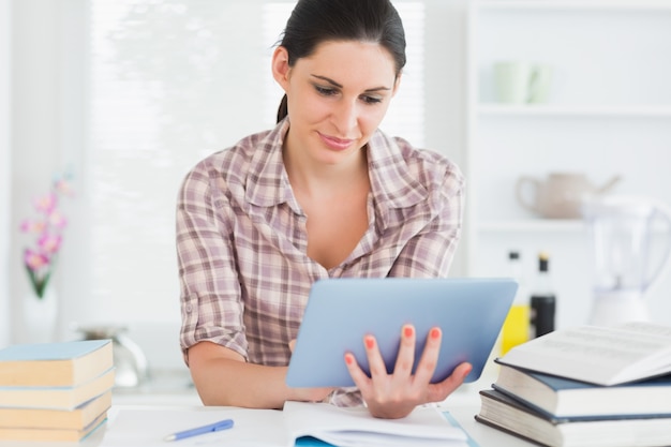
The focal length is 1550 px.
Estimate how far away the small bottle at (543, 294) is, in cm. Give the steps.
Edges: (543, 252), (543, 335)
Real size across the line of sight ~ 16.7 cm
Apparent size = 335 - 252 = 83 px
Depth = focal length * real size / apparent size = 1550 * 16.7 / 83 = 311.9 cm
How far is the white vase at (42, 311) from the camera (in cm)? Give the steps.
Edges: (47, 286), (47, 342)
Real size across the line of sight ~ 12.0 cm
Apparent size = 342 - 286 = 56 px
Depth = focal length * real size / apparent size = 1550 * 12.0 / 56 = 332.1 cm
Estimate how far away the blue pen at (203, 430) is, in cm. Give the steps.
Edges: (164, 439), (234, 422)
Real size across the line of sight ~ 8.0 cm
Apparent size = sqrt((234 - 164)**2 + (439 - 422)**2) = 72 px
Depth = focal length * real size / apparent size = 1550 * 8.0 / 72 = 172.2 cm
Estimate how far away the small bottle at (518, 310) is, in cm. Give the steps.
Edges: (515, 250), (505, 353)
Real size across the line of sight ~ 20.9 cm
Apparent size = sqrt((515 - 505)**2 + (353 - 250)**2) = 103 px
Depth = focal length * real size / apparent size = 1550 * 20.9 / 103 = 314.5 cm
